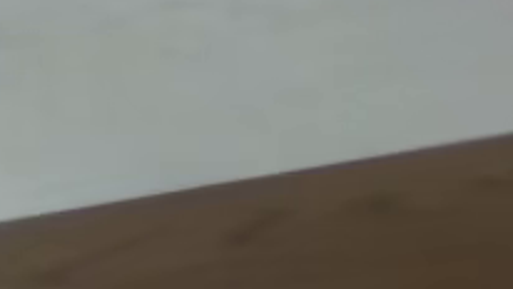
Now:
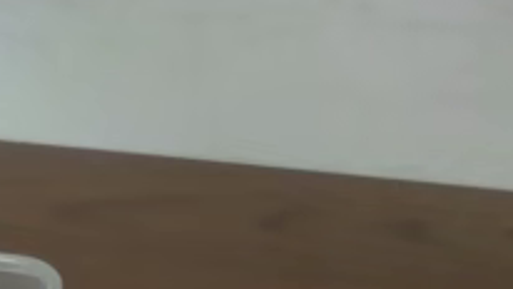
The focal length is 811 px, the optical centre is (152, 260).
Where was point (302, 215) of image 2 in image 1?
[270, 221]
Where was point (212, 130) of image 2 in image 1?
[167, 163]
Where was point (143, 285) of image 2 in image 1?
out of view
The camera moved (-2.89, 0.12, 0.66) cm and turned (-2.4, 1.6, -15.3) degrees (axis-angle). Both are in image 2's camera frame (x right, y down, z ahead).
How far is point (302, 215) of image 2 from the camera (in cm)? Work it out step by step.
Same point in image 1: (270, 221)
Lens distortion: small
Without the rotation = (270, 221) rotated by (2.4, -1.6, 15.3) degrees = (258, 217)
Disparity in x = 258 − 302 = -44 px
Pixels from centre = 258 − 152 = 106 px
Depth = (focal length × move right − pixels from centre × move ahead) / disparity = (811 × (-2.89) − 106 × 0.66) / (-44) = (-2343.79 − 69.96) / (-44) = -2413.75 / (-44) = 54.9 cm
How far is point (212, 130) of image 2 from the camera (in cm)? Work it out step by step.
Same point in image 1: (167, 163)
Lens distortion: small
Without the rotation = (167, 163) rotated by (2.4, -1.6, 15.3) degrees = (174, 133)
Disparity in x = 174 − 212 = -38 px
Pixels from centre = 174 − 152 = 22 px
Depth = (focal length × move right − pixels from centre × move ahead) / disparity = (811 × (-2.89) − 22 × 0.66) / (-38) = (-2343.79 − 14.52) / (-38) = -2358.31 / (-38) = 62.1 cm
